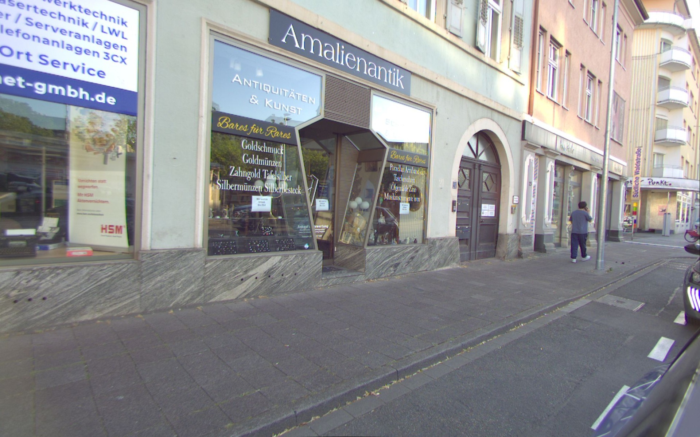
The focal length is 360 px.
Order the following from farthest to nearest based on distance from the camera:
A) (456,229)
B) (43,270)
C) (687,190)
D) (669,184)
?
(687,190), (669,184), (456,229), (43,270)

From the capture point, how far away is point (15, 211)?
7.02 m

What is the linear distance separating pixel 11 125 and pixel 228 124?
30.9ft

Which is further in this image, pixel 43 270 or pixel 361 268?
pixel 361 268

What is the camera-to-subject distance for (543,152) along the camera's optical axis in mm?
11455

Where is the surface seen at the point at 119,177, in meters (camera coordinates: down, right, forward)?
(-0.40, -2.57, 4.11)

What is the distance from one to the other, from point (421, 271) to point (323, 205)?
2359 millimetres

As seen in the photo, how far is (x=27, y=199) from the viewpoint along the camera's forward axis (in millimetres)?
7188

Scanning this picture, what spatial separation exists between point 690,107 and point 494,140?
3504 centimetres

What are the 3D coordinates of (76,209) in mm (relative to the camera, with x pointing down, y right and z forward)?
(-60, -3187, 4289)

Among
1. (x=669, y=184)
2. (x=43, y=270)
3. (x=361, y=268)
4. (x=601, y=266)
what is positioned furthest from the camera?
(x=669, y=184)

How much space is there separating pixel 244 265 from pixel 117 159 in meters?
1.89

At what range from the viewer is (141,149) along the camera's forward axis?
407cm

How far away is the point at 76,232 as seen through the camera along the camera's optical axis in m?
4.26

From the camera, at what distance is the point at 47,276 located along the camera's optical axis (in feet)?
11.4

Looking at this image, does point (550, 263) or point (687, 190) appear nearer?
point (550, 263)

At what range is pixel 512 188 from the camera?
1010cm

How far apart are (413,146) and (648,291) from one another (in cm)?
518

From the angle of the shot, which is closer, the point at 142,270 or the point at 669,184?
the point at 142,270

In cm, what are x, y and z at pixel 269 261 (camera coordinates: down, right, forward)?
(63, -105, 505)

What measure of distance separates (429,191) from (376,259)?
203cm

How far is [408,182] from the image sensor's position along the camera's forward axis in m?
7.99

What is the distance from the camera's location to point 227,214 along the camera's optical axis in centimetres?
533
